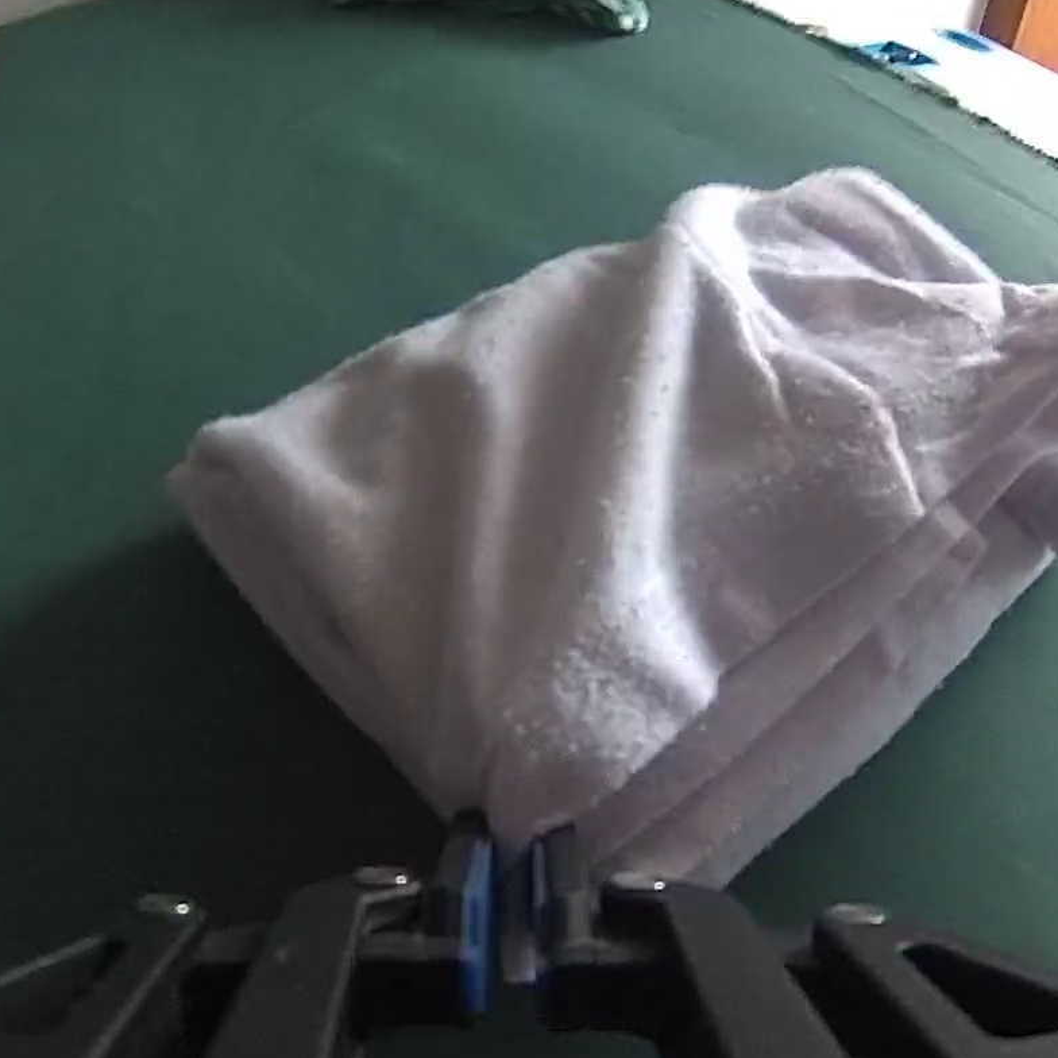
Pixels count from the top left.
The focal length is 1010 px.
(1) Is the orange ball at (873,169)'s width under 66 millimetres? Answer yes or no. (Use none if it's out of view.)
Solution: none
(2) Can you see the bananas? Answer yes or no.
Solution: no
